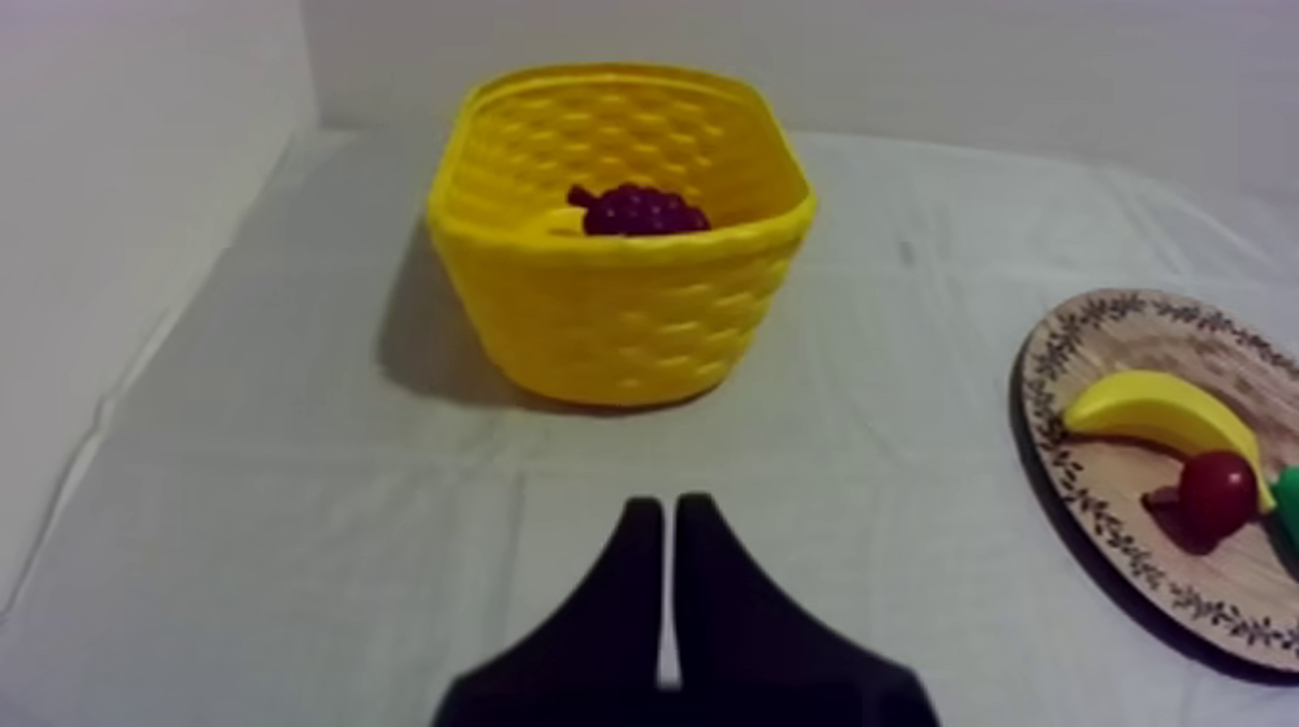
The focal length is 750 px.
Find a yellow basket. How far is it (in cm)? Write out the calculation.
Position in the image: (615, 319)
Endpoints: (429, 221), (797, 246)
Size in pixels = √((797 − 429)² + (246 − 221)²) = 369 px
Physical size ≈ 17.3 cm
Distance = focal length × physical size / size in pixels = 750 × 17.3 / 369 = 35.2 cm
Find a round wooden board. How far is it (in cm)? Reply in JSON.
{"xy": [1224, 592], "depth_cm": 29.9}
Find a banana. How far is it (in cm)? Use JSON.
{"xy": [1143, 405], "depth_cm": 36.5}
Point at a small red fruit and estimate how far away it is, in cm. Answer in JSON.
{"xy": [1220, 480], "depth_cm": 30.9}
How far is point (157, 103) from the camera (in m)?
0.413
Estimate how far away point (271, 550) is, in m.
0.326
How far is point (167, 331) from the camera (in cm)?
44.4
